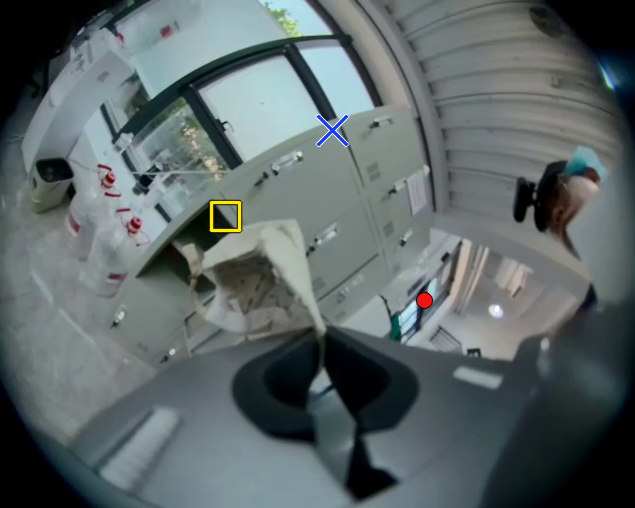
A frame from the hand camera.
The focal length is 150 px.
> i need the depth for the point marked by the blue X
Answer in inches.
The point marked by the blue X sits about 16.6in away.
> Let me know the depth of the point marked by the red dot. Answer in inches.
It's 122.0in away.
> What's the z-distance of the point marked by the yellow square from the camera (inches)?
Around 15.7in.
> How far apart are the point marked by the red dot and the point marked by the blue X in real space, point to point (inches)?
Roughly 156.4in.
